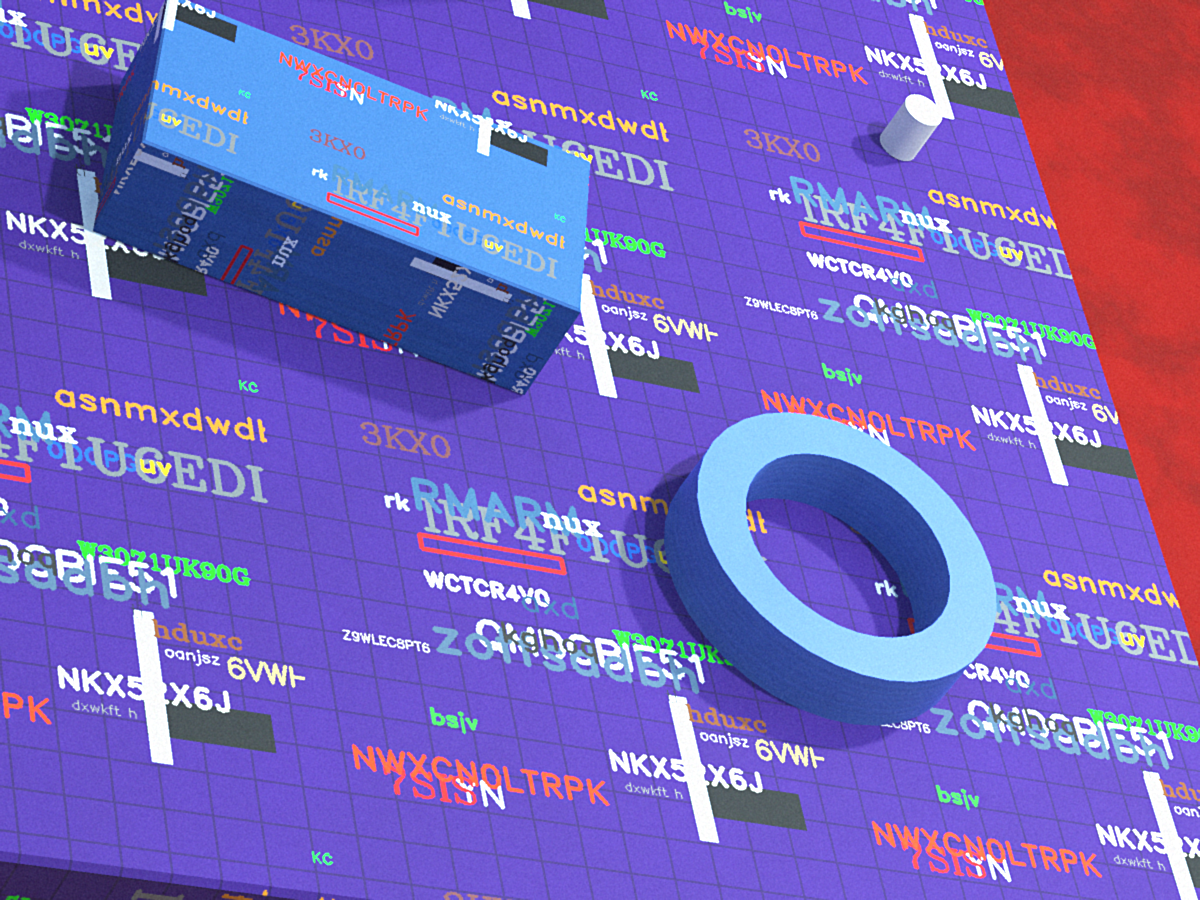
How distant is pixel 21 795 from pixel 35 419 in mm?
144

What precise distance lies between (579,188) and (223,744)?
0.263 meters

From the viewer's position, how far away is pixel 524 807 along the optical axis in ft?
4.165

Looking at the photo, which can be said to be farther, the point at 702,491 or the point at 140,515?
the point at 702,491

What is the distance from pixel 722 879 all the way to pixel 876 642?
108 mm

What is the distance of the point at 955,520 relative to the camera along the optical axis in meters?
1.410

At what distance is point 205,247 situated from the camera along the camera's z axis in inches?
53.08

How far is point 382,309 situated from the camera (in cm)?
136.4

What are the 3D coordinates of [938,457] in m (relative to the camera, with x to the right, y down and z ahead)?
(0.118, 0.003, 1.467)

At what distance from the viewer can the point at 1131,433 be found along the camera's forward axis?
267.2 cm

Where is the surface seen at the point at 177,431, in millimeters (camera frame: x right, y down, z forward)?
(-131, -6, 1305)

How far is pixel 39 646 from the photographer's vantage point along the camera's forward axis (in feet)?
4.012

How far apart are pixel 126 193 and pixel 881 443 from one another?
27.0 centimetres

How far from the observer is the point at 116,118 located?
4.527 feet

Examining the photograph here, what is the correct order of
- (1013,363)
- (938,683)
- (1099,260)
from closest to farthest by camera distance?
(938,683), (1013,363), (1099,260)

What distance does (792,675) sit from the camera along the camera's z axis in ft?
4.409

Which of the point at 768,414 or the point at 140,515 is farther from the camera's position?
the point at 768,414

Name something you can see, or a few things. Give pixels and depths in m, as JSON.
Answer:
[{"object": "box", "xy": [345, 196], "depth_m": 1.344}, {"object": "cap", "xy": [910, 127], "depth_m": 1.559}]
